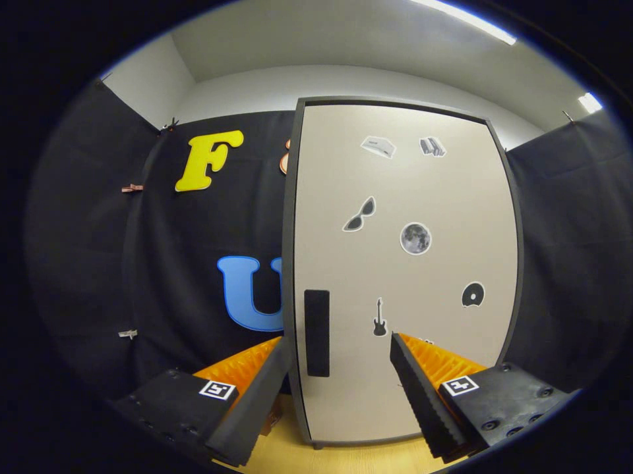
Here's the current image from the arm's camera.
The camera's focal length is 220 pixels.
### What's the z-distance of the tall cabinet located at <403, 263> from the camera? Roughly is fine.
Around 8in.

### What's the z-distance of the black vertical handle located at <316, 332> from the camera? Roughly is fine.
Around 8in.

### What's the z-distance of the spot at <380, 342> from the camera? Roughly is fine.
Around 8in.

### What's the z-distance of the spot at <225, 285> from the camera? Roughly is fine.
Around 27in.

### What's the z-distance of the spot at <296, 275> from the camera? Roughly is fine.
Around 8in.

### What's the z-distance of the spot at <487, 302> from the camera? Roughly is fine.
Around 7in.

